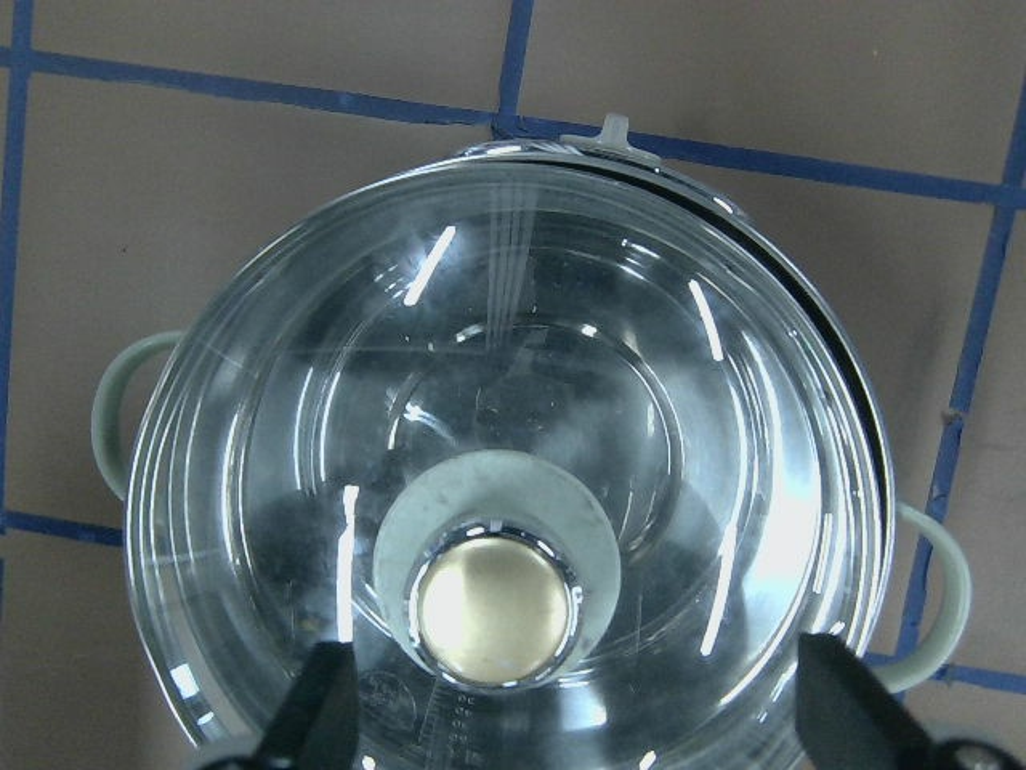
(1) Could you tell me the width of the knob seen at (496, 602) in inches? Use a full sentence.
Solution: The estimated width of the knob seen at (496, 602) is 1.5 inches.
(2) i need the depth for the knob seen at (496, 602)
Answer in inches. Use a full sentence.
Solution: From the lens, the knob seen at (496, 602) is about 7.2 inches away.
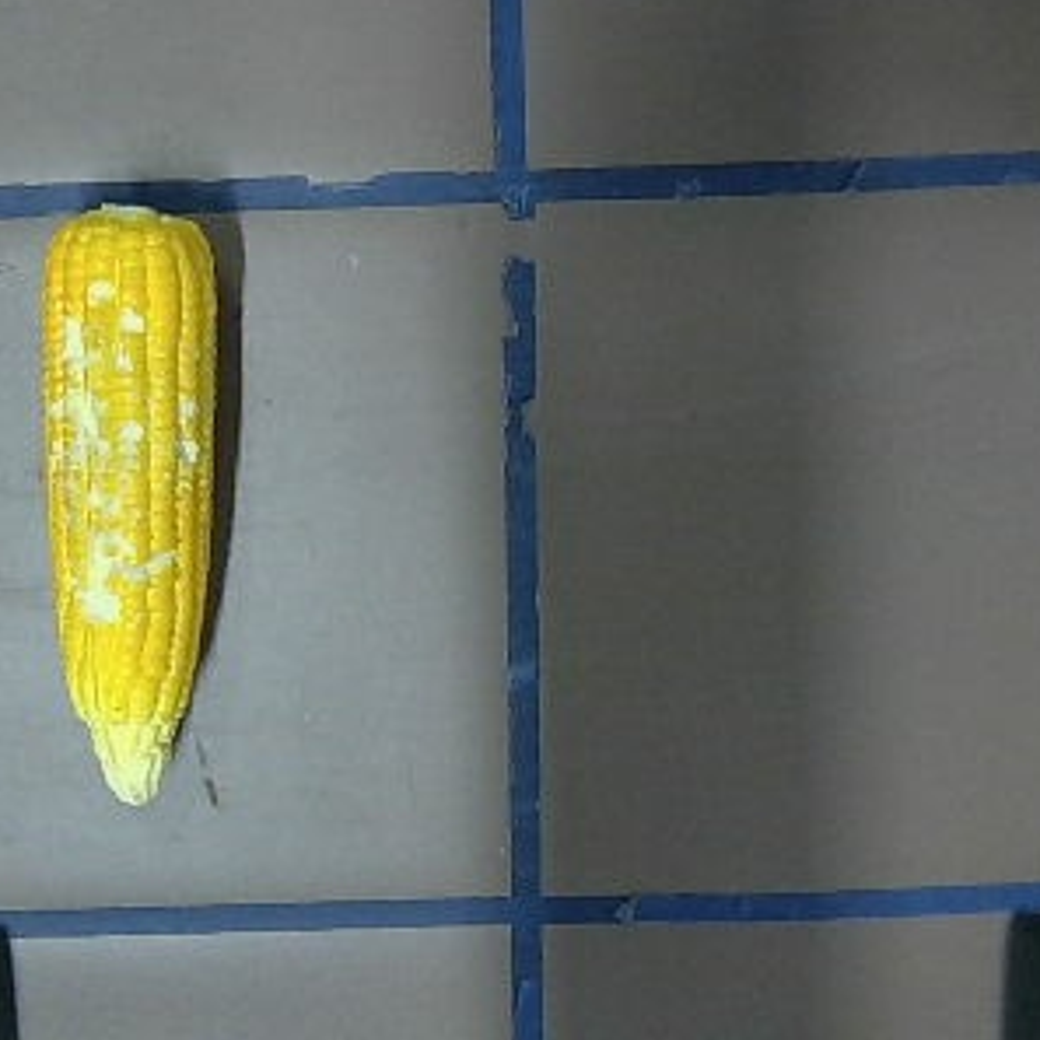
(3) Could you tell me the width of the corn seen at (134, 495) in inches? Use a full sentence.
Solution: The estimated width of the corn seen at (134, 495) is 1.8 inches.
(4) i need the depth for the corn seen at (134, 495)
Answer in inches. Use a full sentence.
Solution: From the lens, the corn seen at (134, 495) is about 18.2 inches away.
